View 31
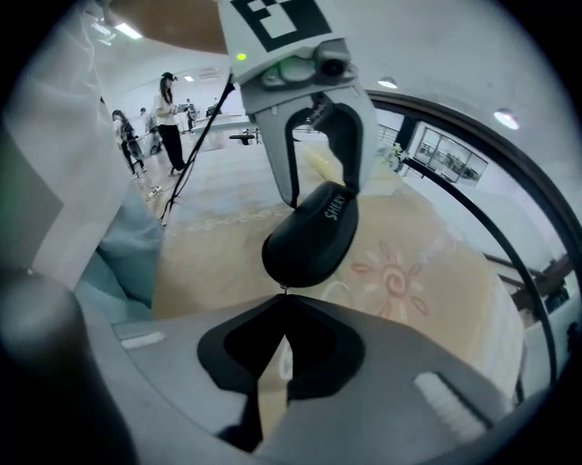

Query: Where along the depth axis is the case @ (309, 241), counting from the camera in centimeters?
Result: 11.8 centimeters
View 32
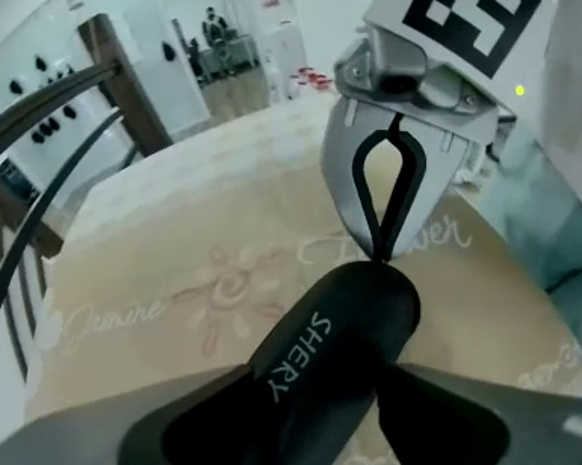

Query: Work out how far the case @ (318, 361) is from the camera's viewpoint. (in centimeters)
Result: 9.2 centimeters
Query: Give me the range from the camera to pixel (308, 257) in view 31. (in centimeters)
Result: 11.3 centimeters
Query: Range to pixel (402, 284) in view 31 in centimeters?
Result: 12.6 centimeters
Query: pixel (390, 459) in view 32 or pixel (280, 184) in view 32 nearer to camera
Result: pixel (390, 459) in view 32
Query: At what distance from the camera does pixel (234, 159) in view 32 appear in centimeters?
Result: 33.9 centimeters
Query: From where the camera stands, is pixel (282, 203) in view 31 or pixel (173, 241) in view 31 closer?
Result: pixel (173, 241) in view 31
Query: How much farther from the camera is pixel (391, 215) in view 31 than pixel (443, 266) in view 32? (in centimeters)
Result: 5.2 centimeters
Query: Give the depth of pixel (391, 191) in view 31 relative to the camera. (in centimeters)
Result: 26.0 centimeters
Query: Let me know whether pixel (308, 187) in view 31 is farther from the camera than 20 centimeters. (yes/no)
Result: yes
